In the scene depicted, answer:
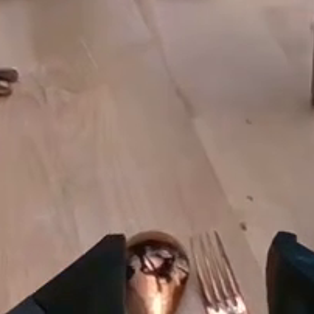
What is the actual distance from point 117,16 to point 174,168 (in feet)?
0.547

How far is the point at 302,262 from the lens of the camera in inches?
3.51

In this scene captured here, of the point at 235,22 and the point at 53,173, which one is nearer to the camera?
the point at 53,173

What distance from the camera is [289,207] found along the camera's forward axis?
31.0 centimetres

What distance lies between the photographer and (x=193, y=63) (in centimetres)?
39.0

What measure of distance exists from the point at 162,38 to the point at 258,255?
0.202 metres

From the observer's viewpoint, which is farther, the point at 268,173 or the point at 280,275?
the point at 268,173

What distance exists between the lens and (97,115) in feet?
1.178

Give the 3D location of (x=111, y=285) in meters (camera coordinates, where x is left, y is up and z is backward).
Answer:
(0.007, -0.021, -0.081)

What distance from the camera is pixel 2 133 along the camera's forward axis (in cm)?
35.2

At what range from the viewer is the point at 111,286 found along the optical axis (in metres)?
0.081

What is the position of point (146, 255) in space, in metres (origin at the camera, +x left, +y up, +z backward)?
(0.006, -0.057, -0.289)

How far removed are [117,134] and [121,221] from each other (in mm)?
70

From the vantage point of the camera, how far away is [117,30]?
41.6 centimetres

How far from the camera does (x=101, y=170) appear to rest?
33.0 cm

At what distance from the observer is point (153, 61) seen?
0.393 metres

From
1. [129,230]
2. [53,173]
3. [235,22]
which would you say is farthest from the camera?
[235,22]

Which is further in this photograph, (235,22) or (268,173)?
(235,22)

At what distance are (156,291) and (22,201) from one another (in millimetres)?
105

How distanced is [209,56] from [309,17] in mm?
98

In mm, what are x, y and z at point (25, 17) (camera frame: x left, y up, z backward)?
(113, 119, -429)

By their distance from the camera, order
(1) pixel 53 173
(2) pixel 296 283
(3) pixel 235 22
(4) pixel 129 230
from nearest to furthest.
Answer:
(2) pixel 296 283, (4) pixel 129 230, (1) pixel 53 173, (3) pixel 235 22

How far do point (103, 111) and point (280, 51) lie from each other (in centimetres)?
14.8
